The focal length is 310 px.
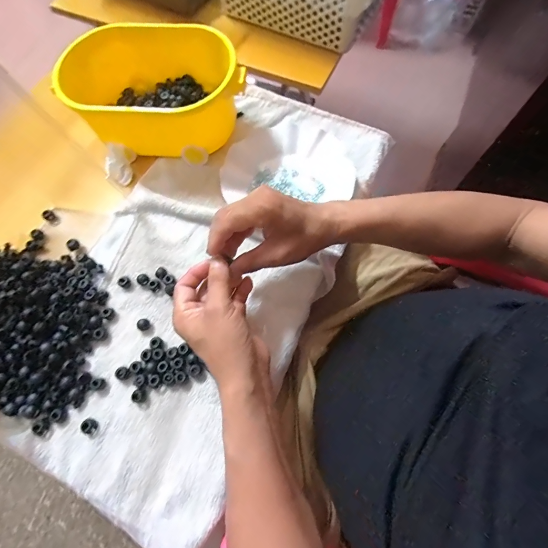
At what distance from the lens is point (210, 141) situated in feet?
1.454

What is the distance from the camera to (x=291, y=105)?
1.693ft

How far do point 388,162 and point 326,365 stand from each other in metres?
1.939

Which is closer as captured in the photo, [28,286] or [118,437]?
[118,437]

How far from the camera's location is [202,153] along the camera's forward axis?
1.492ft

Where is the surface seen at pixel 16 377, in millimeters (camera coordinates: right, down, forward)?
(-285, 114, 343)

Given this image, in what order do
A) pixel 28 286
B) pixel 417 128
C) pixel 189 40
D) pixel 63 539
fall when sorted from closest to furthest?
1. pixel 28 286
2. pixel 189 40
3. pixel 63 539
4. pixel 417 128

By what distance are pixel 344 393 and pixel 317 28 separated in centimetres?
59.6

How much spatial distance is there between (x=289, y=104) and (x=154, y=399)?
0.481m

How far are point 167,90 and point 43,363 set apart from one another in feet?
1.386

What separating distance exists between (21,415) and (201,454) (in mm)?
202

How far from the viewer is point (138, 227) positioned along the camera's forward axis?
0.433 metres

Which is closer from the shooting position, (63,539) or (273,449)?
(273,449)

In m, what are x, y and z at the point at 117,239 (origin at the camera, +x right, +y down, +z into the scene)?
(-0.215, -0.047, 0.425)

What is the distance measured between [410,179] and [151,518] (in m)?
2.160

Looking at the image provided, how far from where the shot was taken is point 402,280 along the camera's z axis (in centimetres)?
39.9

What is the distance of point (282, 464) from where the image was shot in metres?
0.278

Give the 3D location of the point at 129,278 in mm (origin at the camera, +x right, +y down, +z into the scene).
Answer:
(-188, 7, 405)

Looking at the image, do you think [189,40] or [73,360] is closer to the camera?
[73,360]

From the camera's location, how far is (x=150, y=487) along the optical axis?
32.3 cm

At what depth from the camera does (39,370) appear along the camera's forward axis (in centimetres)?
34.8

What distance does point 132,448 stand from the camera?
33.8 centimetres

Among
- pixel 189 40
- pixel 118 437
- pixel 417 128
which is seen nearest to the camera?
pixel 118 437
